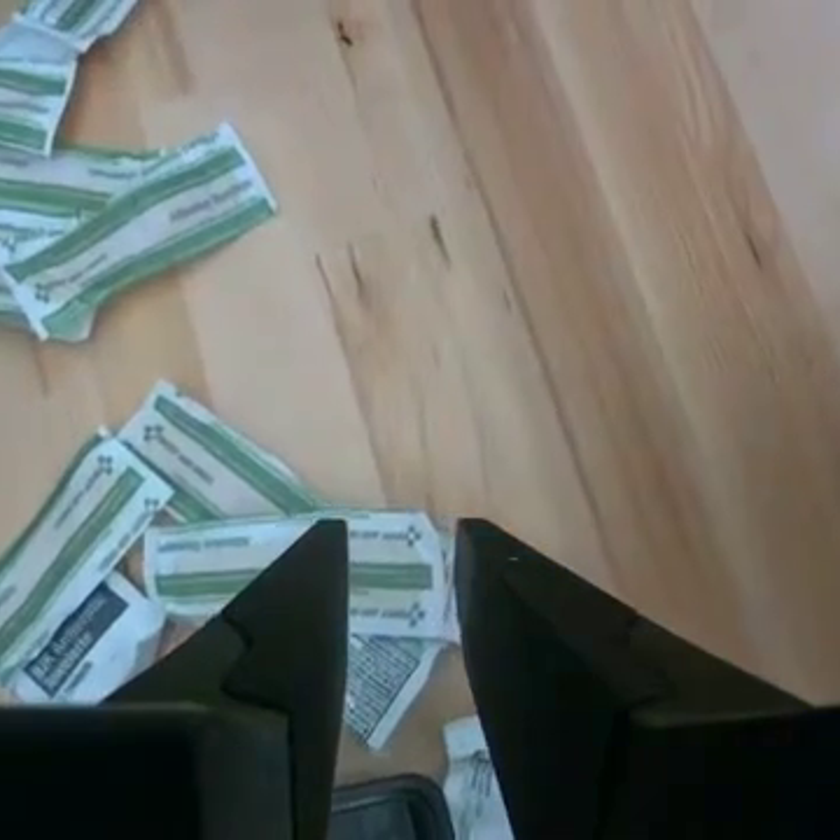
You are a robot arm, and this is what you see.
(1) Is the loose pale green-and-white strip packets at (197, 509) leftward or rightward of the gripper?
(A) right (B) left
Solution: B
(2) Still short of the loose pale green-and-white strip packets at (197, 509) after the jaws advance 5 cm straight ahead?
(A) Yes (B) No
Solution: A
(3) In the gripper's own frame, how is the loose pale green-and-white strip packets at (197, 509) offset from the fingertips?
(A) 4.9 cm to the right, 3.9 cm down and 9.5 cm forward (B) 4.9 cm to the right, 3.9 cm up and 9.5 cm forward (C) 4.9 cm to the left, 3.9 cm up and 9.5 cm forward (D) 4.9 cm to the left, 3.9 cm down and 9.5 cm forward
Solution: D
